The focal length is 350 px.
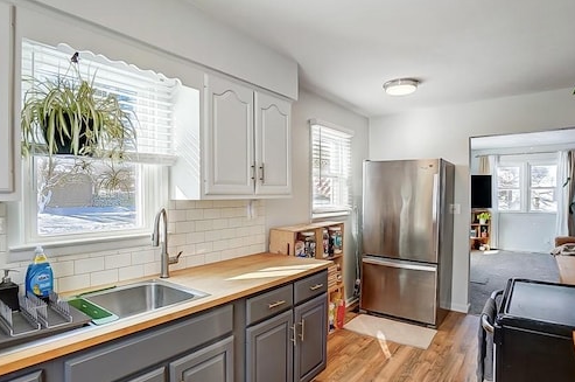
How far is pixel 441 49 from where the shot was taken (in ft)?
8.77

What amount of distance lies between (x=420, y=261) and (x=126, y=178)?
307 centimetres

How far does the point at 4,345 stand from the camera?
3.47 feet

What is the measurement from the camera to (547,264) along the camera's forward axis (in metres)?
7.08

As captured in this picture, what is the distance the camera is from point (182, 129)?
2159mm

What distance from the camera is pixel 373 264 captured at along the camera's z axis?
4076mm

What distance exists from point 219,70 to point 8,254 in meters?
1.49

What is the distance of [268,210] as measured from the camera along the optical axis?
10.1ft

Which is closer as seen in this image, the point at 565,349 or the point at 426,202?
the point at 565,349

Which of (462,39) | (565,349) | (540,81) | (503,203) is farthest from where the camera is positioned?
(503,203)

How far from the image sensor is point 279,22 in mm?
2224

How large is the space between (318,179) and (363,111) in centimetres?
128

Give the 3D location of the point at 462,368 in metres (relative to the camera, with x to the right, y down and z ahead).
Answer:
(1.42, 1.45, 2.89)

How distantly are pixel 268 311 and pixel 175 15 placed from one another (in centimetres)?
175

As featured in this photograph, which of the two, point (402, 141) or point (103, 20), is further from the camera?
point (402, 141)

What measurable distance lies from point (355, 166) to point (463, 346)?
2.28 metres

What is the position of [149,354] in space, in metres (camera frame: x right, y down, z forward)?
(-0.57, 0.68, 1.40)

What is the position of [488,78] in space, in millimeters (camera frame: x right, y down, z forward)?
(1840, -1027, 3348)

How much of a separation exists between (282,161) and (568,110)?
304cm

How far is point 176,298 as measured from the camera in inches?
72.4

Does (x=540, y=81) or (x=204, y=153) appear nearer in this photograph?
(x=204, y=153)

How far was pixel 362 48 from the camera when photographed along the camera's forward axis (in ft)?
8.65

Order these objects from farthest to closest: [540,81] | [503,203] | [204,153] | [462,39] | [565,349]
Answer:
[503,203] → [540,81] → [462,39] → [204,153] → [565,349]
